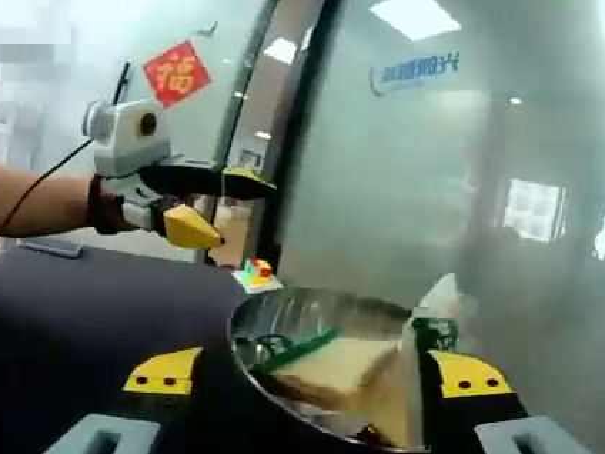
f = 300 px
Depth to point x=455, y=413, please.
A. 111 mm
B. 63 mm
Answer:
B
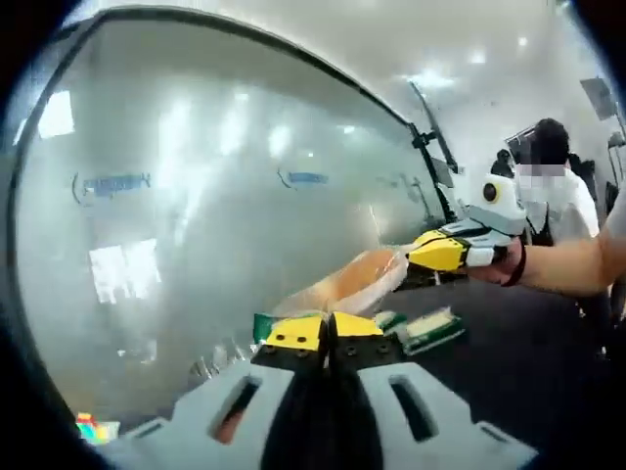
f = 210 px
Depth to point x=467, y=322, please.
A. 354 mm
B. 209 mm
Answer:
A
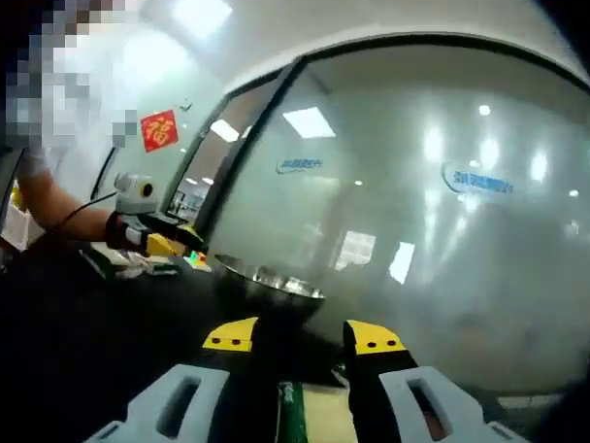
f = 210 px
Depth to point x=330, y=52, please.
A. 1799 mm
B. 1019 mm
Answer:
B
